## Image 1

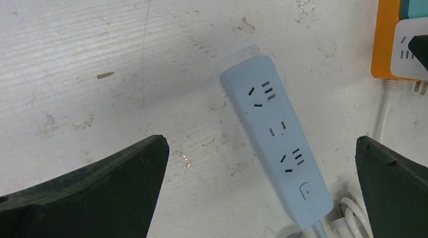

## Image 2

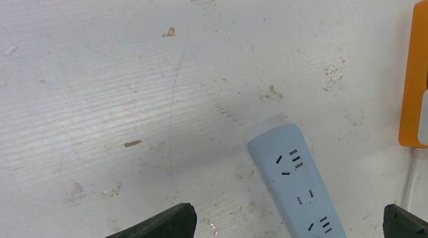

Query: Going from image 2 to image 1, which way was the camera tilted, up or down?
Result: down
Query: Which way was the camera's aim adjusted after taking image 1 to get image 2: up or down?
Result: up
